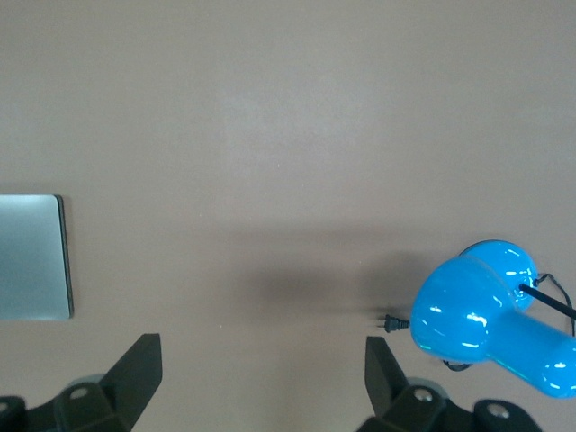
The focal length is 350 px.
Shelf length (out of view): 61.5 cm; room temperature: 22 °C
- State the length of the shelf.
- The shelf is 61.5 cm long.
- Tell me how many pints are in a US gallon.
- 8 pints
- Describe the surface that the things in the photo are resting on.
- They are on a plain, smooth beige surface.
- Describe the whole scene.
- A glossy blue lamp-like object with a black cord and plug lies on the right of a plain surface, and part of a flat silver object with a dark edge shows on the left. Two black gripper fingers reach in from the bottom, and soft shadows fall across the middle.
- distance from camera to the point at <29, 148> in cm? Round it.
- Approx. 55 centimetres
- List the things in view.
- Blue lamp-like object, black cord and plug, flat silver object, black gripper fingers
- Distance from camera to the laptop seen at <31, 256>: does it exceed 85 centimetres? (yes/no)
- No
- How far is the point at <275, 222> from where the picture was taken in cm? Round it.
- Approx. 56 centimetres
